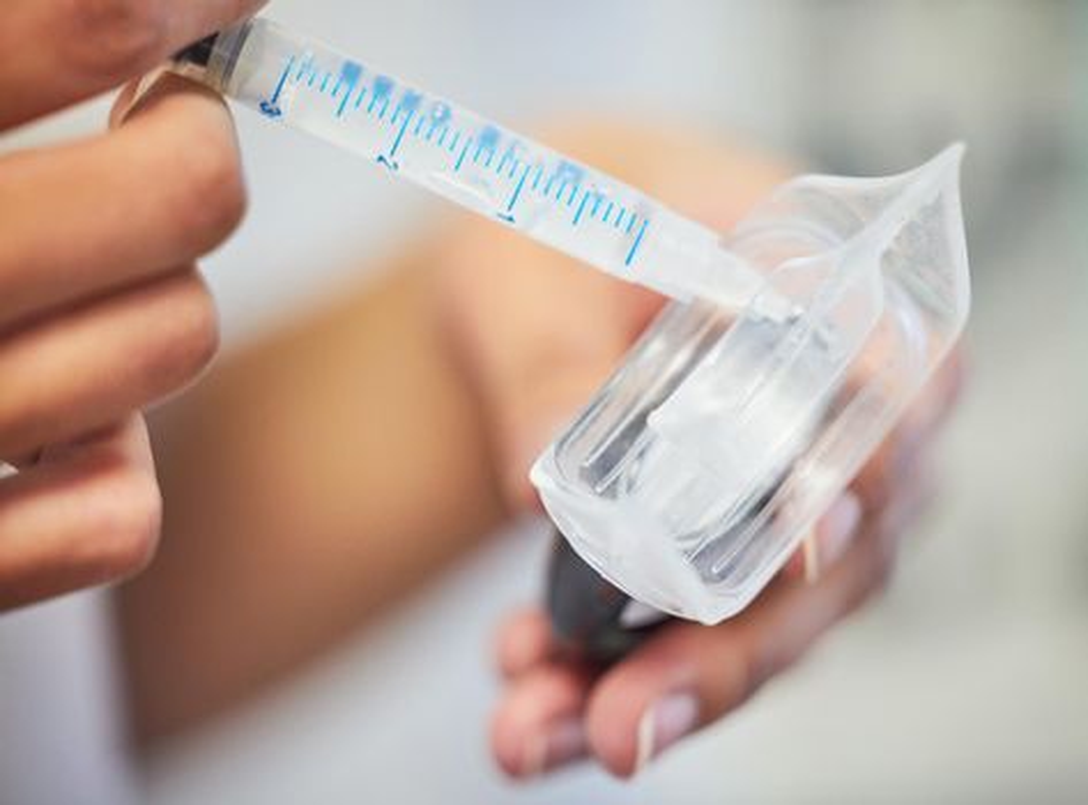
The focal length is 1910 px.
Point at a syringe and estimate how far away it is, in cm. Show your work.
Location: (470, 162)
Endpoints: (203, 42), (755, 290)
Apparent span = √((755 − 203)² + (290 − 42)²) = 605 px
Actual span ≈ 7.8 cm
Distance from the camera = focal length × actual span ÷ apparent span = 1910 × 7.8 ÷ 605 = 24.6 cm
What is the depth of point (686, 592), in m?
0.234
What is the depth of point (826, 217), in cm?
25.3
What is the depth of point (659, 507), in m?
0.237
